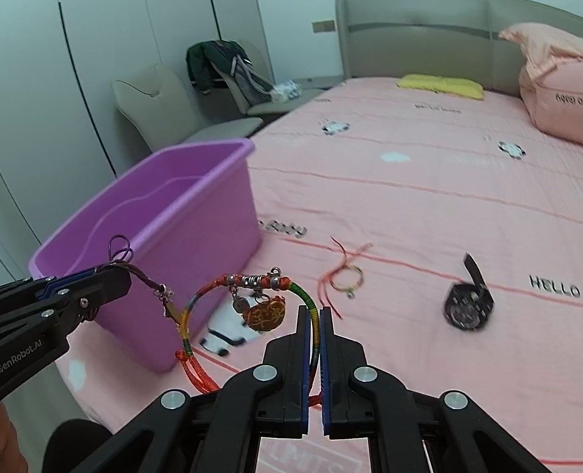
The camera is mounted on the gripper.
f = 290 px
Camera distance of the spot at pixel 279,125? Give it in cm. 106 centimetres
Estimate, in the real 3D scene, the distance from the spot at pixel 76,284 to the spot at pixel 262,102. Give it in cm. 162 centimetres
Which of the spot at pixel 118,359 and the spot at pixel 76,284 is at the front, depth-wise? the spot at pixel 76,284
